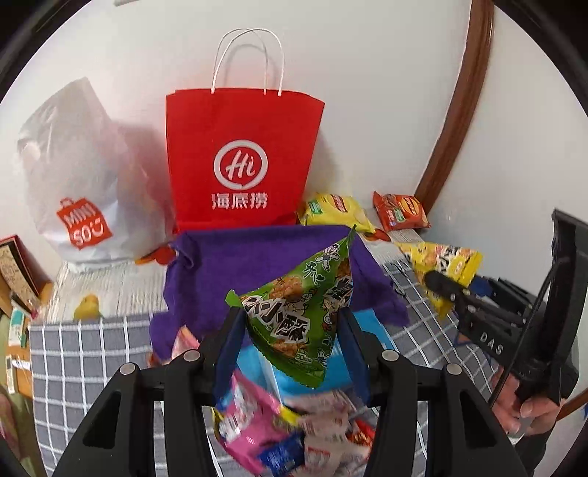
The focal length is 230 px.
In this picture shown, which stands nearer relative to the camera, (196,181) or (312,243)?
(196,181)

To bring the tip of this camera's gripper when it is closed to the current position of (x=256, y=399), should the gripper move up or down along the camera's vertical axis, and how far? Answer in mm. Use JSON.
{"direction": "down", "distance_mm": 102}

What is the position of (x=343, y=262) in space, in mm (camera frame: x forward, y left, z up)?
(117, -28, -4)

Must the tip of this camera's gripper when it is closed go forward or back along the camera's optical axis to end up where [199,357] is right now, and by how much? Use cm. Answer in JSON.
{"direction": "back", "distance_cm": 5.8}

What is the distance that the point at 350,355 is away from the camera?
0.292ft

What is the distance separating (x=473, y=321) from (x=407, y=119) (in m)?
0.539

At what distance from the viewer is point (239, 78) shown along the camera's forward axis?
296 mm

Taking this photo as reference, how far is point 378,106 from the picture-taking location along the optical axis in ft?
1.318

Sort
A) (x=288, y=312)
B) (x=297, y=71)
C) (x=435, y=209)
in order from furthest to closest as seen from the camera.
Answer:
(x=435, y=209) → (x=297, y=71) → (x=288, y=312)

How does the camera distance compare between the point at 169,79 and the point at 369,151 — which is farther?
the point at 369,151

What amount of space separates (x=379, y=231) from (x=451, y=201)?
284 mm

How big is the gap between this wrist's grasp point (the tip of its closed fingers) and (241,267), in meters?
0.255

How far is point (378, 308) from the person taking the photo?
1.026ft

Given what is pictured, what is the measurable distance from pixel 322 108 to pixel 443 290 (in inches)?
11.15

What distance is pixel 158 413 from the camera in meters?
0.183

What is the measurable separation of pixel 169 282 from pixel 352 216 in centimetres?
39.3

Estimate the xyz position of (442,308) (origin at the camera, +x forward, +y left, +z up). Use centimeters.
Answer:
(16.6, -13.8, -4.9)

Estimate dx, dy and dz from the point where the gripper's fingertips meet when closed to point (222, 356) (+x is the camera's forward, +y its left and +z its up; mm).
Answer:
(-53, 25, -4)

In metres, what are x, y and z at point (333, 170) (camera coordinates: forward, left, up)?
(0.504, -0.102, 0.201)

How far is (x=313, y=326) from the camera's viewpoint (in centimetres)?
11.3

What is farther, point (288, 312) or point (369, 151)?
point (369, 151)

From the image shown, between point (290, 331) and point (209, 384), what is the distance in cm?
5.4

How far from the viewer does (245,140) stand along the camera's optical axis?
11.53 inches

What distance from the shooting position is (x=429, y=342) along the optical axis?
1.024ft

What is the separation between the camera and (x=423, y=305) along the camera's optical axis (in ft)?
1.225

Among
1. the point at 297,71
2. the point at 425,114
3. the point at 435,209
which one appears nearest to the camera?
the point at 297,71

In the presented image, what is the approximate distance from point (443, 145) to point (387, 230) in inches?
13.06
